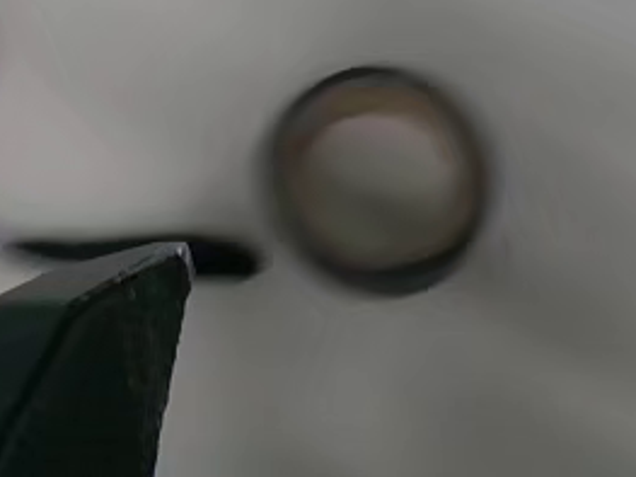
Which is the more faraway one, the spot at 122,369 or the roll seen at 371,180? The roll seen at 371,180
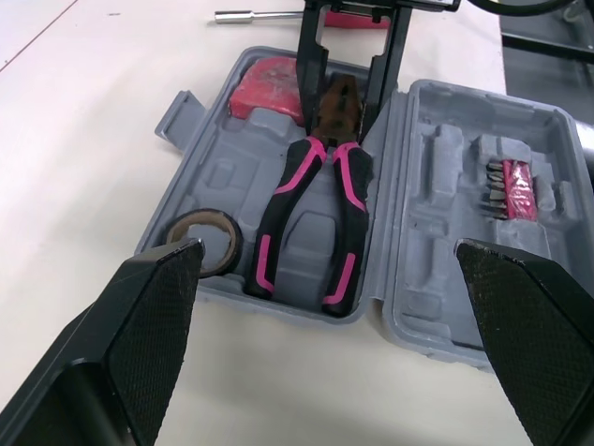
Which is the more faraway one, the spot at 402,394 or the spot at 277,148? The spot at 277,148
